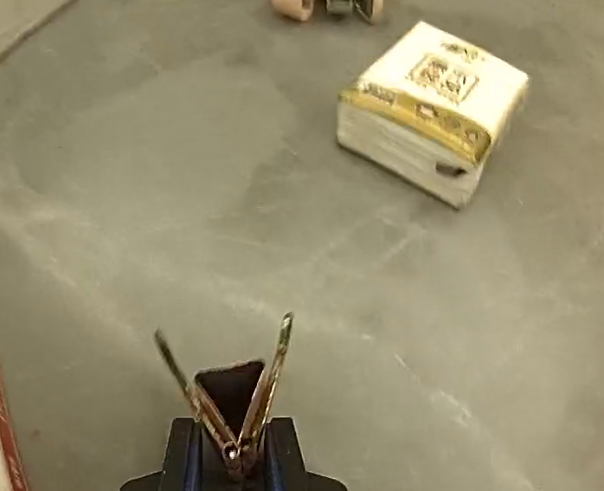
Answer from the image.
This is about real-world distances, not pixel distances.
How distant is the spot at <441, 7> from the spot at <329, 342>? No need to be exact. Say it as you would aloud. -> Twenty-three centimetres
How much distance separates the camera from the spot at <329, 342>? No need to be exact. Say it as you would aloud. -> Fifteen centimetres
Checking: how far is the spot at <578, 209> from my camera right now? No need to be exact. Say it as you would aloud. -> Nineteen centimetres
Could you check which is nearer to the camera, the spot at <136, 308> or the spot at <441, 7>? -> The spot at <136, 308>
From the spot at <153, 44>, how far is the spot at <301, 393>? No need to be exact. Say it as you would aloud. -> Eighteen centimetres
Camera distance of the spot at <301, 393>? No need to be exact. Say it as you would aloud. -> Fourteen centimetres
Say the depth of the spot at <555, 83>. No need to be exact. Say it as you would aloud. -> Twenty-five centimetres
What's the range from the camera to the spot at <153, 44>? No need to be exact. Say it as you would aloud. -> Twenty-four centimetres
